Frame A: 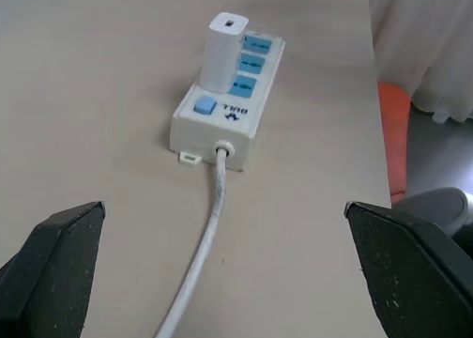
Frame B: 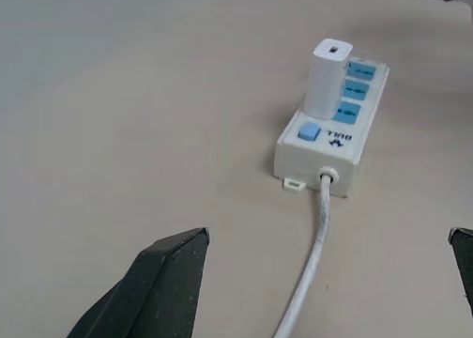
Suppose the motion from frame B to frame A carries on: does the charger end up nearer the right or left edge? Left
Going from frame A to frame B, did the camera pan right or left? Left
